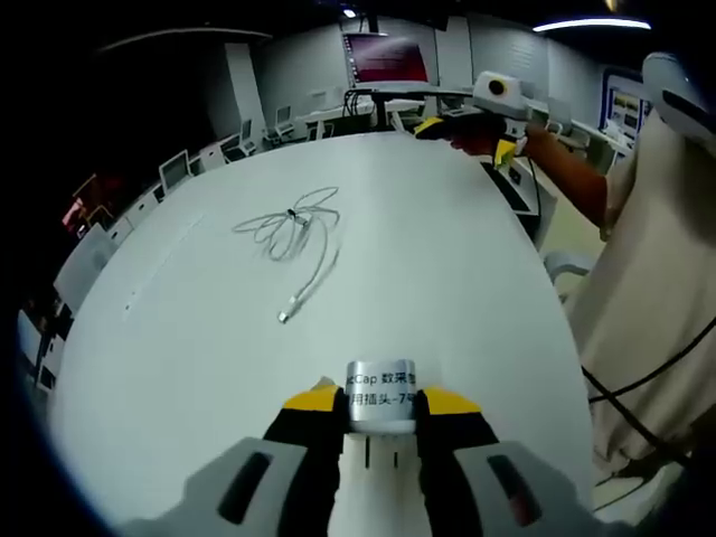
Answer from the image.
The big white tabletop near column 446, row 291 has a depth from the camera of 19.9cm.
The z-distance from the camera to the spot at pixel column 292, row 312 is 20.3cm.
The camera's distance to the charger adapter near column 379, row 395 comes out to 9.6cm.
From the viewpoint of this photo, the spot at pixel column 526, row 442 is 10.2cm away.
